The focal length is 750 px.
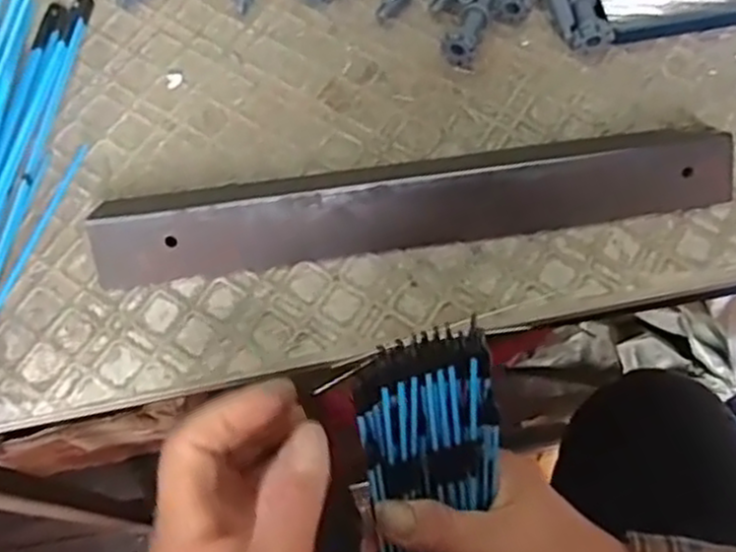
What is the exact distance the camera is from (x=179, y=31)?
42.9 cm

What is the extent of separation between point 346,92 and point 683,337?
2.224 feet

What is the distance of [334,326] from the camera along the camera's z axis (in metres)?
0.361

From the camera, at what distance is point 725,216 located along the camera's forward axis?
0.374 metres

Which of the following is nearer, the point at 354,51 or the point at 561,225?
the point at 561,225

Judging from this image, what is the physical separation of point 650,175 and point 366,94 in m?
0.157

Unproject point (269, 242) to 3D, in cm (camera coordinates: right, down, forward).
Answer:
(-4.8, -1.7, 36.9)

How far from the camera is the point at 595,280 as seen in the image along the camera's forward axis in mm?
363

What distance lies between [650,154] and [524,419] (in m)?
0.698

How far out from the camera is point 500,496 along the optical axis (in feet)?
1.120

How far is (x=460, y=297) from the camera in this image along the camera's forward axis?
36.4 centimetres

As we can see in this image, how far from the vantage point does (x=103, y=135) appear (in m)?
0.404

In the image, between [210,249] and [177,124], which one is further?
[177,124]

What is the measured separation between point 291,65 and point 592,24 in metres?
0.167

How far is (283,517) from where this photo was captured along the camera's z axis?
0.271 m

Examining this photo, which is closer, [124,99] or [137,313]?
[137,313]

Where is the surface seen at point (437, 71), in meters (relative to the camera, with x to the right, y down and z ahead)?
(0.040, -0.114, 0.413)

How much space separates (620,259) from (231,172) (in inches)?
8.06

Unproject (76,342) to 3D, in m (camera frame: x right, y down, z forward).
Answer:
(-0.139, 0.031, 0.363)

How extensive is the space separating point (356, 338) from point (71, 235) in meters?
0.155

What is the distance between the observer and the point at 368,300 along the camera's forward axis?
0.363 m
